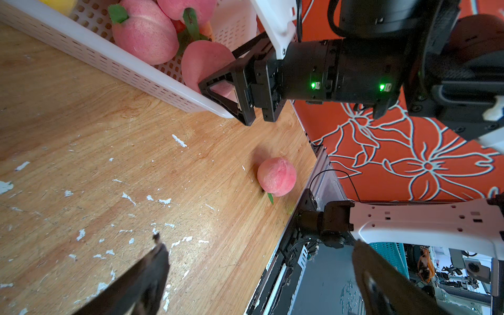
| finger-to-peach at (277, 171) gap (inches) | 10.3 |
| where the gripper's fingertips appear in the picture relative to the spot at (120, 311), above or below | above |
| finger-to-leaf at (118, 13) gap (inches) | 10.6 |
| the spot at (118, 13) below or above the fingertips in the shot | above |
